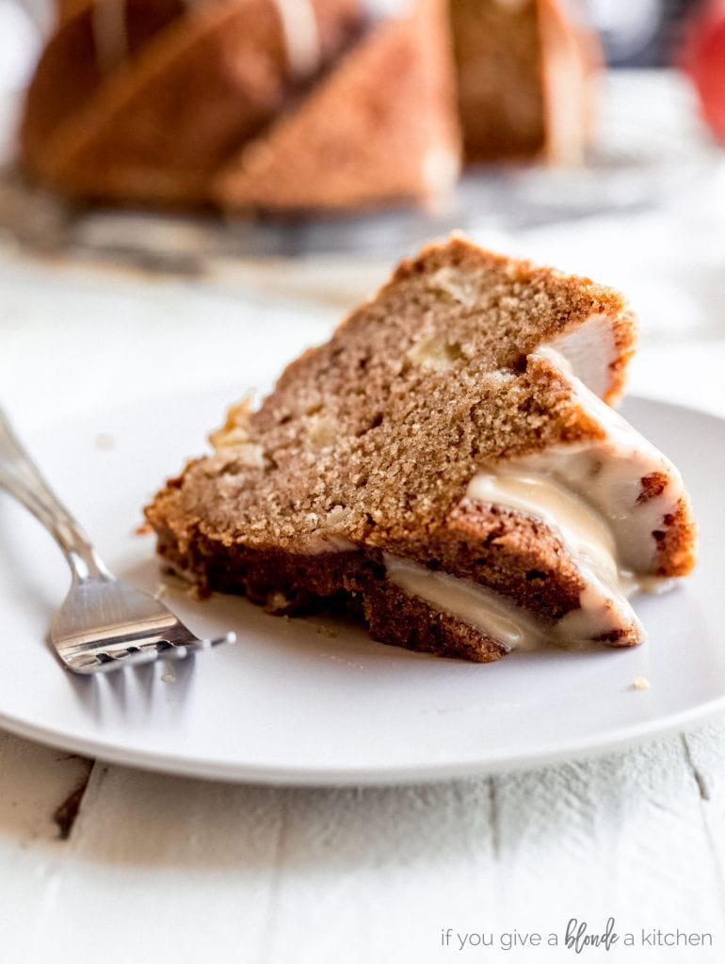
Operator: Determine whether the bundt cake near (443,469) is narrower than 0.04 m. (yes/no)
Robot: no
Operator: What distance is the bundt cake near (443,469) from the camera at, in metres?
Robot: ~0.383 m
